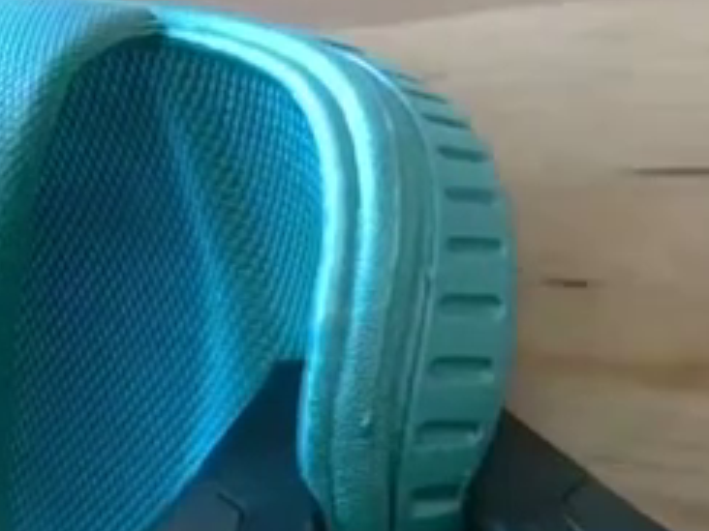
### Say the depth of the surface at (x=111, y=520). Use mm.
about 107 mm

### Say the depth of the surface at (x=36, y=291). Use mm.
about 106 mm

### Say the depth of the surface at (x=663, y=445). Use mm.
about 113 mm

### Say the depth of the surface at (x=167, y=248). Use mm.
about 103 mm

